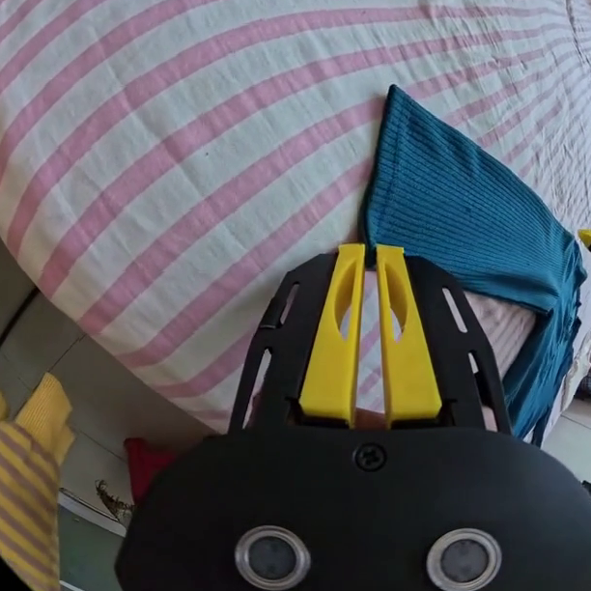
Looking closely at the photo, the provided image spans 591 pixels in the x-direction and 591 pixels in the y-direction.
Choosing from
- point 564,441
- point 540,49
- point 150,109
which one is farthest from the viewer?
point 564,441

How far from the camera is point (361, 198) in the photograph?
21.1 centimetres

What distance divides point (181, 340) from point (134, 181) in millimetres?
111

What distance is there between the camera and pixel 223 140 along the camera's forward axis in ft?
0.513

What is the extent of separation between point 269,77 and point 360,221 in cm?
13.4

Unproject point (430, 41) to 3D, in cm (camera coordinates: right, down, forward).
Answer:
(13.0, -27.0, 18.2)

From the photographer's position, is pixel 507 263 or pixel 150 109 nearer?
pixel 150 109

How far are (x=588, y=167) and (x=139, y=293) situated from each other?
1.108m

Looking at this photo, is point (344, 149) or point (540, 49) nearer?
point (344, 149)

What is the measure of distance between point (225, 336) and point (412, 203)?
7.88 inches

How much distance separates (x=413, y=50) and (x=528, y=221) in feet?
1.065

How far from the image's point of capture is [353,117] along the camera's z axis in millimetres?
185

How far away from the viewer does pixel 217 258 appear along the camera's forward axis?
7.16 inches

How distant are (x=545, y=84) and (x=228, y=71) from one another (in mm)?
587

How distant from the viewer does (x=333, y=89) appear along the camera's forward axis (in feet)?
0.561

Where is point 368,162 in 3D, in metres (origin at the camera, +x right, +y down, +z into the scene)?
(0.058, -0.111, 0.204)

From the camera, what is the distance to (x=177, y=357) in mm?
202

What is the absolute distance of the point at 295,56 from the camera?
151 millimetres

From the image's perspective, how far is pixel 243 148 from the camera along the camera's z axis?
16.3 centimetres

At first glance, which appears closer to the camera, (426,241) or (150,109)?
(150,109)

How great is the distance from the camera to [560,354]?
68.8 cm

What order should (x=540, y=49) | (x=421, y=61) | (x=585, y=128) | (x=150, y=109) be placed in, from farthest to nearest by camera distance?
1. (x=585, y=128)
2. (x=540, y=49)
3. (x=421, y=61)
4. (x=150, y=109)

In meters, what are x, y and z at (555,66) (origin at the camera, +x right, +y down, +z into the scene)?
(0.545, -0.490, 0.259)
